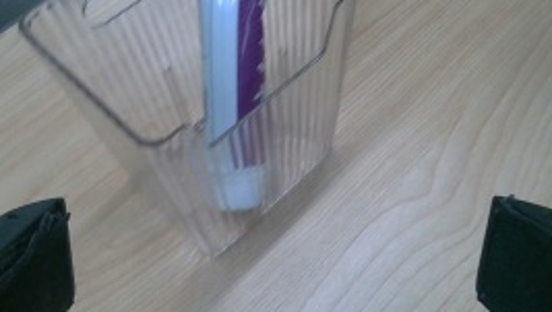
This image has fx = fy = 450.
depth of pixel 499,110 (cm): 28
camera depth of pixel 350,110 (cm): 29
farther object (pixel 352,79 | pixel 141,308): pixel 352,79
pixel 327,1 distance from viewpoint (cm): 20
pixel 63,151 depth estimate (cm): 28
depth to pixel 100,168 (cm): 27
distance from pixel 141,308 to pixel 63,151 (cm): 13
